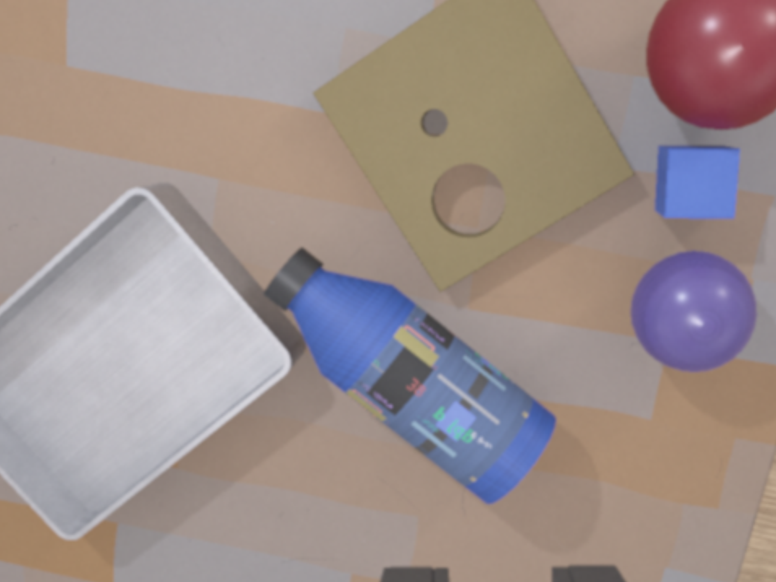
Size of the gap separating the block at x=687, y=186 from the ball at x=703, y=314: 16 mm
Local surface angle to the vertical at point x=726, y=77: 66 deg
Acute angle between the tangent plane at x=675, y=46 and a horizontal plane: 49 deg
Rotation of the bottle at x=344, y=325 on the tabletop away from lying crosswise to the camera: 38 deg
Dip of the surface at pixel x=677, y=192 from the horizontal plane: 0 deg
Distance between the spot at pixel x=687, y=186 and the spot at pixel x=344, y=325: 168 mm
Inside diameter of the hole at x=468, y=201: 36 mm
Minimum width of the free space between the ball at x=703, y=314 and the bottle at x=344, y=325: 55 mm
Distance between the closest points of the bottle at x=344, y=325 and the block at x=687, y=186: 106 mm
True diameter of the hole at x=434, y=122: 13 mm
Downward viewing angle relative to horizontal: 75 deg
